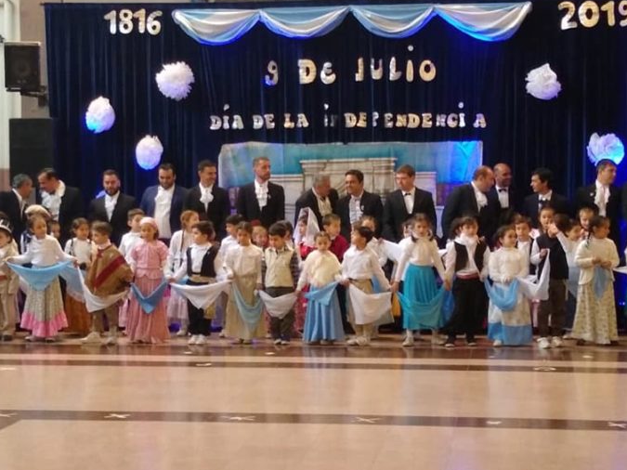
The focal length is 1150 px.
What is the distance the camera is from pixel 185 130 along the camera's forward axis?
12.6 metres

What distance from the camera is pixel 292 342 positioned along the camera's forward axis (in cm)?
1092

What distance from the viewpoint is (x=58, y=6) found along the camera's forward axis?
12.7m

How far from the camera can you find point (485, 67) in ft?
39.6

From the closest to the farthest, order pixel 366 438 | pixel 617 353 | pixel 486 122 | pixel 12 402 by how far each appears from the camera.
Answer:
pixel 366 438, pixel 12 402, pixel 617 353, pixel 486 122

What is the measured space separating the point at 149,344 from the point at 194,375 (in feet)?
6.99

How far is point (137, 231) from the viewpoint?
11.4 metres

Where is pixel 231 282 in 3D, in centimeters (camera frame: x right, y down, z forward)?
(-77, 45, 1080)

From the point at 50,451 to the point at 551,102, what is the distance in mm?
7410

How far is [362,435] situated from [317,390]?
5.10ft

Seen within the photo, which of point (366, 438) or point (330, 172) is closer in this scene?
point (366, 438)

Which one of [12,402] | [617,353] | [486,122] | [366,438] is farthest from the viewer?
[486,122]

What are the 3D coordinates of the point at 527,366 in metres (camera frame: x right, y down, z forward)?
(1.71, 1.05, 9.22)

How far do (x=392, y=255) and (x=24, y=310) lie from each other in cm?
362

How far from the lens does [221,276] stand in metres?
10.9

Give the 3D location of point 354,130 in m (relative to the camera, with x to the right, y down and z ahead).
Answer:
(0.44, -1.12, 12.31)

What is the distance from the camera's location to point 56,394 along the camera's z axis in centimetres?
795

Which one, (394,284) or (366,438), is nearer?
(366,438)

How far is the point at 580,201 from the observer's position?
11.4 m

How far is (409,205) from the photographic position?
11418mm

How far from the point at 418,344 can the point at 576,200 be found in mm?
2268

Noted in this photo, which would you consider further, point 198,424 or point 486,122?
point 486,122

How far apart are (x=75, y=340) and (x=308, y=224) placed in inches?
101
